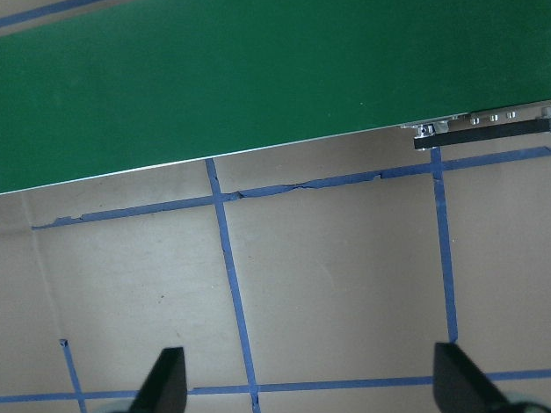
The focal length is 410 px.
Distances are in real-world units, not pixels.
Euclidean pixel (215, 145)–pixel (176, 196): 122 millimetres.
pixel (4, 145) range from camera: 417 millimetres.
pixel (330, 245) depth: 453 millimetres.
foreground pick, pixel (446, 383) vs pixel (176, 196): Pixel (446, 383).
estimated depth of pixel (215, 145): 378 millimetres.
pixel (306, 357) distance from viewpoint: 484 millimetres.
